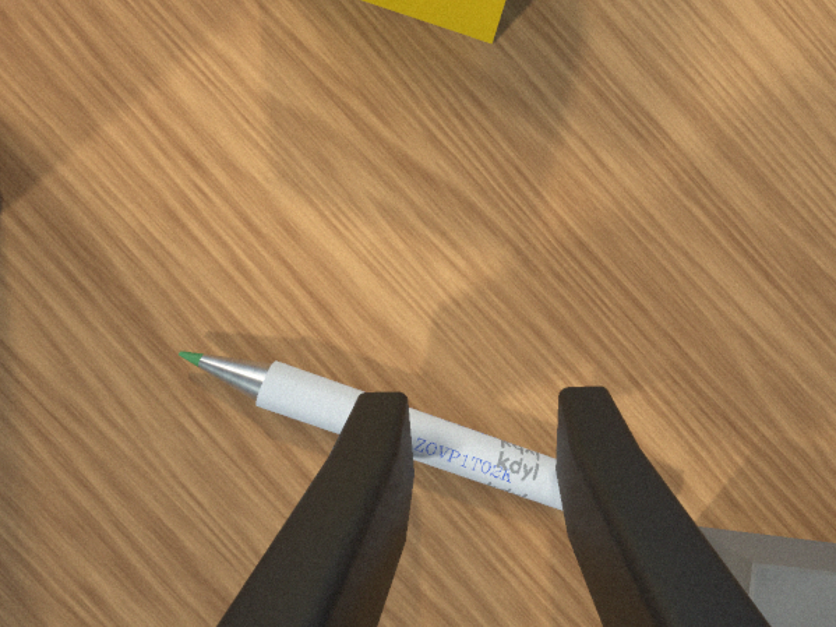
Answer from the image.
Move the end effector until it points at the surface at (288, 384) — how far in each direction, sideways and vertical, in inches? left: 1.5 and up: 0.2
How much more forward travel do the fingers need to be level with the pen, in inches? 0.3
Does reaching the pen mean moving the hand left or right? left
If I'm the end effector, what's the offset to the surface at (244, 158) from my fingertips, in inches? left: 1.9, up: 1.6 and forward: 1.6
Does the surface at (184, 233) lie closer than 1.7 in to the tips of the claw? no
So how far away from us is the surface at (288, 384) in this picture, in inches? 4.6
